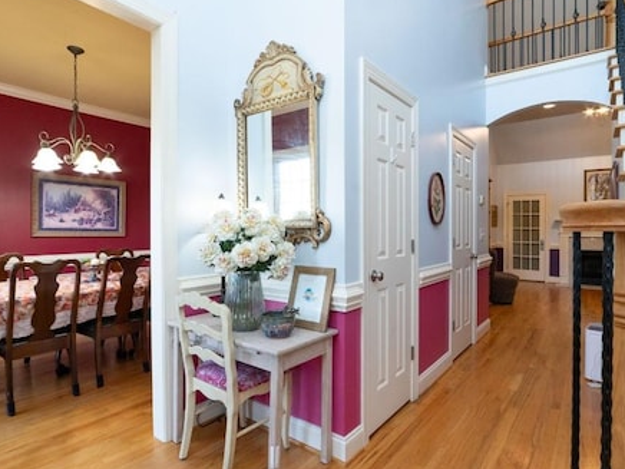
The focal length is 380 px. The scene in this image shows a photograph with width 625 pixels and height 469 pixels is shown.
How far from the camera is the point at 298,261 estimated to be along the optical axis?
2.27 m

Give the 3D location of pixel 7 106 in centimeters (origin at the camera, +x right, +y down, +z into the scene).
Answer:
(-332, -137, 434)

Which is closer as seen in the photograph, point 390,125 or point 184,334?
point 184,334

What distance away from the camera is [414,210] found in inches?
110

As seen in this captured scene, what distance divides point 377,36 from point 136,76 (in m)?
2.93

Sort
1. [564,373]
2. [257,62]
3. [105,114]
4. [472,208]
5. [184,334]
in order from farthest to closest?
1. [105,114]
2. [472,208]
3. [564,373]
4. [257,62]
5. [184,334]

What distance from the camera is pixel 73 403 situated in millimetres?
2651

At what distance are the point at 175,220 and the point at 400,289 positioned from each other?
1.51 m

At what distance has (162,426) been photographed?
7.25 ft

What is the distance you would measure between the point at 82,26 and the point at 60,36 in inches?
12.3

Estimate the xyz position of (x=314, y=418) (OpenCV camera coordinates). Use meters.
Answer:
(0.01, 1.06, 2.13)

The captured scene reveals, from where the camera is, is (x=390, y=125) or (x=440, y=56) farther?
(x=440, y=56)

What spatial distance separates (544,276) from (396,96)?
26.5ft

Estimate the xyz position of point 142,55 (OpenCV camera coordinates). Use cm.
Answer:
(-160, -167, 378)

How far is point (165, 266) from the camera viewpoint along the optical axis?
7.27 feet

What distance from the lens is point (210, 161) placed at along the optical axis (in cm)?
243

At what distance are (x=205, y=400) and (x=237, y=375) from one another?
68 centimetres

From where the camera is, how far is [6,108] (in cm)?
433

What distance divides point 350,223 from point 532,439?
1667 millimetres

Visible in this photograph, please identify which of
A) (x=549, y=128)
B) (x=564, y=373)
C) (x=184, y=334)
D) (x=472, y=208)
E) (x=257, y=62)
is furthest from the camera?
(x=549, y=128)

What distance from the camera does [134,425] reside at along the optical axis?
7.77 feet

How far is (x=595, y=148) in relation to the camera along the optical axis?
8.07 meters

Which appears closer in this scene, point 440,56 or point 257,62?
point 257,62
